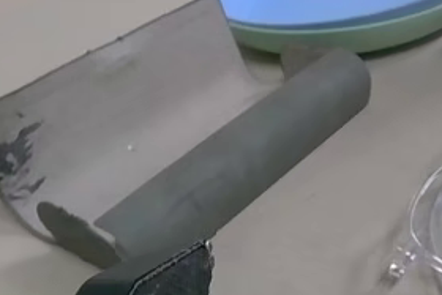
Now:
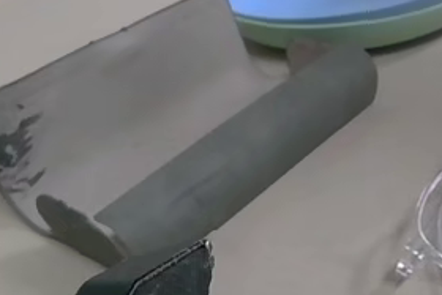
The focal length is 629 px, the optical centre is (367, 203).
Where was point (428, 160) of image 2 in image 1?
[421, 162]
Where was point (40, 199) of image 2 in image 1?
[40, 206]
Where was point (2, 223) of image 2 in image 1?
[3, 230]
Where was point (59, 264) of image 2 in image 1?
[59, 269]
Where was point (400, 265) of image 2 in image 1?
[393, 266]
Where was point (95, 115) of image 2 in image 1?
[93, 123]
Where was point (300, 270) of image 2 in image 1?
[296, 272]
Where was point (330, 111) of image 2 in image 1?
[324, 115]
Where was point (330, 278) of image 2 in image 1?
[326, 279]
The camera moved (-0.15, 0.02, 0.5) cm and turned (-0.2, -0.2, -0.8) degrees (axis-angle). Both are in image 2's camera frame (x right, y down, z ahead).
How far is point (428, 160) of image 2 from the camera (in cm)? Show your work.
Match in image 1: (421, 162)
Lens distortion: small
Corrected for the turn = (421, 162) rotated by (0.2, 0.2, 0.8) degrees = (424, 161)
Parallax in x = 424 - 428 = -4 px, too small to triangulate
Estimated depth ≈ 26.5 cm
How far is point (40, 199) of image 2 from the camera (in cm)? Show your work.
Match in image 1: (40, 206)
Lens distortion: small
Corrected for the turn = (40, 206) rotated by (0.2, 0.2, 0.8) degrees = (43, 199)
Parallax in x = 43 - 40 = 3 px, too small to triangulate
Estimated depth ≈ 22.9 cm
